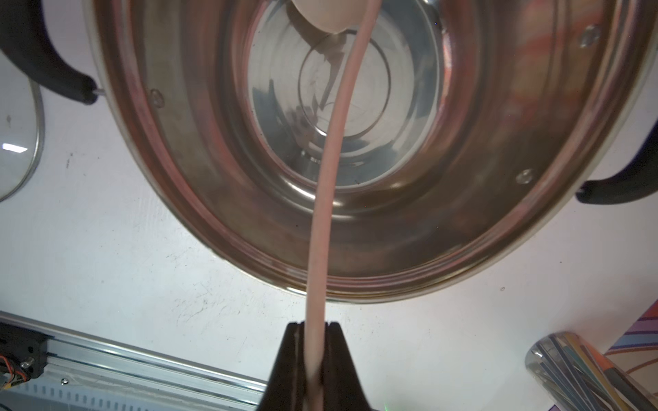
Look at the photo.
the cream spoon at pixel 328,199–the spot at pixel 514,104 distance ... 6.1 inches.
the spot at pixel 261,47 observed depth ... 8.2 inches.
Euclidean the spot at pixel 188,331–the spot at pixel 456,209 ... 13.5 inches.
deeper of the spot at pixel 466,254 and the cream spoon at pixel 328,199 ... The spot at pixel 466,254.
